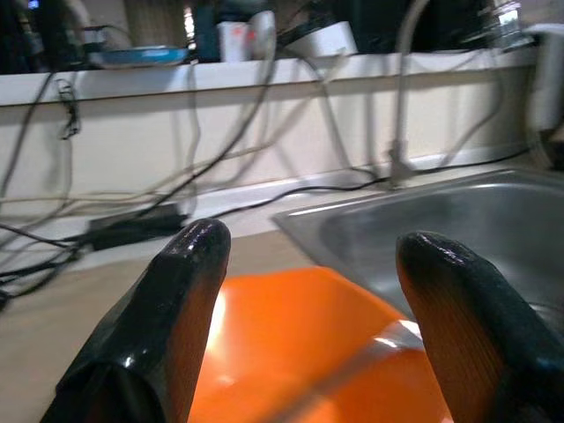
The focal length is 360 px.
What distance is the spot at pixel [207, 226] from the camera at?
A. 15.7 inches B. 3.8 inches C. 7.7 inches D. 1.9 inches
B.
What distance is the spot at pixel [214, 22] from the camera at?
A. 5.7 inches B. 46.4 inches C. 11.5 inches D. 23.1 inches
D.
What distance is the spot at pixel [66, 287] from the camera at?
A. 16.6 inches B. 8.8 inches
A.
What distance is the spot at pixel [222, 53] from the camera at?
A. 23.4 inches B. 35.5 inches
A.
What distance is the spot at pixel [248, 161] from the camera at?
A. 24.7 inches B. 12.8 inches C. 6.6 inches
A.
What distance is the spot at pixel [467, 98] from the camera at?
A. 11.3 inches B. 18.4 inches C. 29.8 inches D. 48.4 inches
C.
